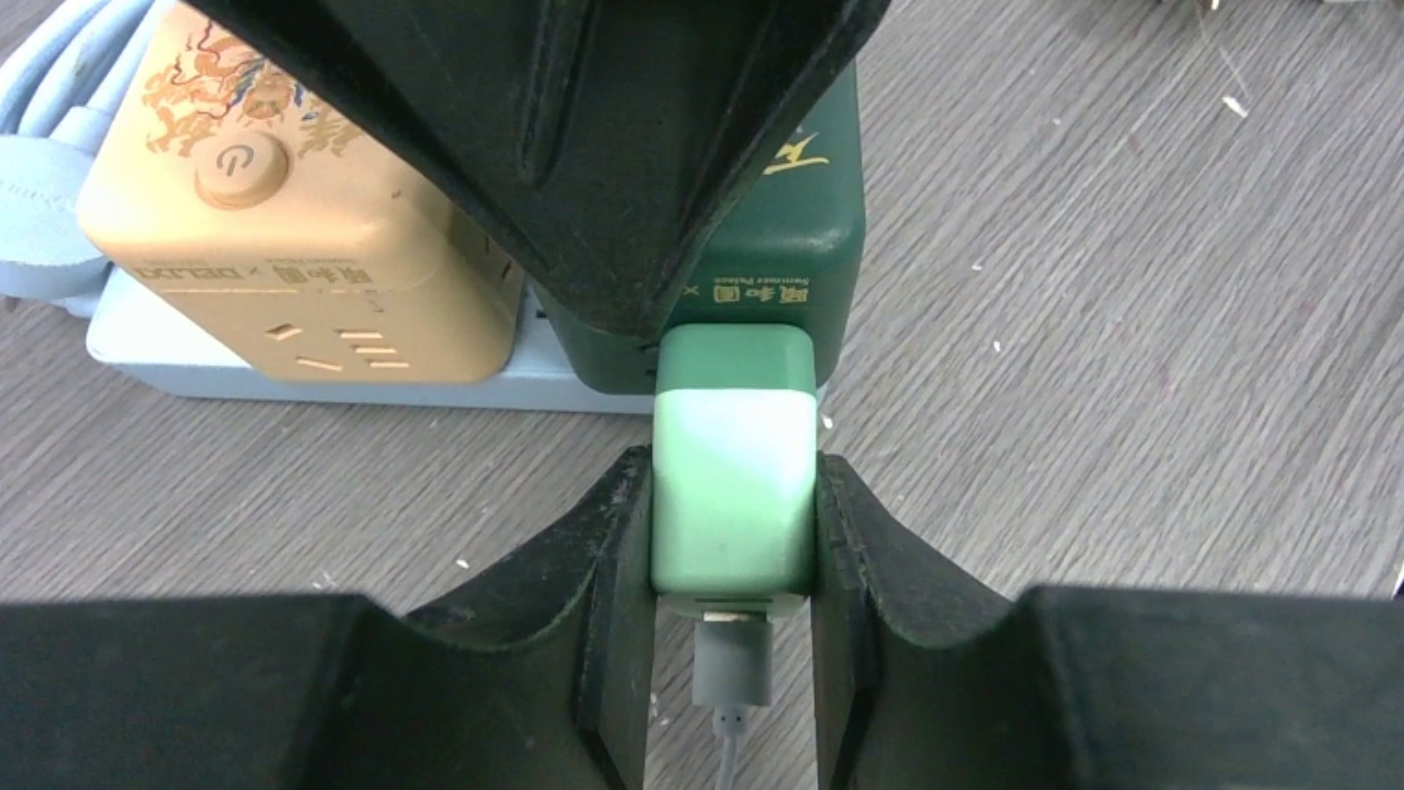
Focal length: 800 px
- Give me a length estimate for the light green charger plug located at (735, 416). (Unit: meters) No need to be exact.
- 0.05 meters
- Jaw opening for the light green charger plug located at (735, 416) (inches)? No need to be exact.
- 1 inch
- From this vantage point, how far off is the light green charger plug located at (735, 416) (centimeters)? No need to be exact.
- 13 centimeters
